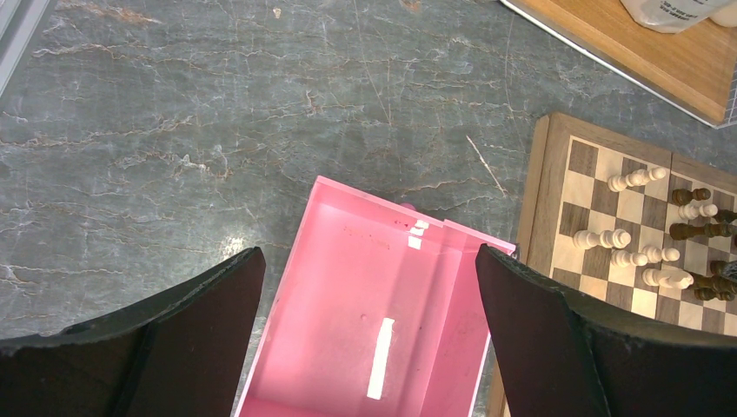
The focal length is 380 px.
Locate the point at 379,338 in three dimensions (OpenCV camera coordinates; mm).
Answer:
(4, 106, 307)

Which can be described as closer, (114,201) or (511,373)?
(511,373)

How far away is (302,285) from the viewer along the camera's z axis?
0.972ft

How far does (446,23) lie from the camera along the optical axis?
0.36m

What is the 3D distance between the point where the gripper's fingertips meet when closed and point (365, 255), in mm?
163

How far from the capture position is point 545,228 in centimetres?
33.5

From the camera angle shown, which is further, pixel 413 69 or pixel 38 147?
pixel 413 69

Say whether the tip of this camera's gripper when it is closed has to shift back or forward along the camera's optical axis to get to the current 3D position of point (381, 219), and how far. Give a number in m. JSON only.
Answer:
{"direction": "forward", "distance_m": 0.155}

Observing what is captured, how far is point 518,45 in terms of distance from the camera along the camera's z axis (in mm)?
375

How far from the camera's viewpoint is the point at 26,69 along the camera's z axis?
0.887ft

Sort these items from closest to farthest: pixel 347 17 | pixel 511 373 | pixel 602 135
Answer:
pixel 511 373
pixel 347 17
pixel 602 135

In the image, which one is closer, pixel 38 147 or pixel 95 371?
pixel 95 371

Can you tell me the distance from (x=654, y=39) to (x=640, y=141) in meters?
0.13

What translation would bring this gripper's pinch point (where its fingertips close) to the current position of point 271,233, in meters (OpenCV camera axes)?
(-0.081, 0.001, 0.151)

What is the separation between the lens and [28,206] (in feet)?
0.86

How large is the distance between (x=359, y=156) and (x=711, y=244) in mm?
371

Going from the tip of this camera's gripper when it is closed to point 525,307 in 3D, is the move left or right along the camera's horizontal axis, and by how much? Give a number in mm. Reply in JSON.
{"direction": "right", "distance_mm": 43}

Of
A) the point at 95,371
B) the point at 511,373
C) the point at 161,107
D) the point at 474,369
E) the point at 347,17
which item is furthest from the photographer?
the point at 347,17

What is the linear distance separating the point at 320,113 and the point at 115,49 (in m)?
0.16

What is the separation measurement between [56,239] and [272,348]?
0.17 metres

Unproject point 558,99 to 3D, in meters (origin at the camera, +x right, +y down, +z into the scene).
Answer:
(0.188, -0.112, 0.381)

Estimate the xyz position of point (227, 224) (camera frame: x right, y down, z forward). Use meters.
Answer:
(-0.115, 0.012, 0.293)

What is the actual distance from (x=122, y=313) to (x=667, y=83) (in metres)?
0.52

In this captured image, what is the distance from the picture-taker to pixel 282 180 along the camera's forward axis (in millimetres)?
307

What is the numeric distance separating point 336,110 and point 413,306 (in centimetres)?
17.9

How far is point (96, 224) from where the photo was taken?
0.27 m

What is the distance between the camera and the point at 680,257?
0.37 metres
